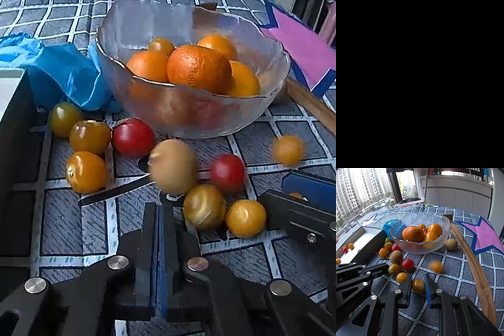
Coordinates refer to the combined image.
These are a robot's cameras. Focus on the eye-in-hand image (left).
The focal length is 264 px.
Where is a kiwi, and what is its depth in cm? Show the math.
Pixel: (172, 166)
Endpoints: (150, 175), (197, 159)
Size in pixels = √((197 - 150)² + (175 - 159)²) = 50 px
Actual size ≈ 2.1 cm
Depth = focal length × actual size / size in pixels = 264 × 2.1 / 50 = 11.1 cm
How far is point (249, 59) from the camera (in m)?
0.186
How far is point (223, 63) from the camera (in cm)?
13.7
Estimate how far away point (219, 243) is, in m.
0.123
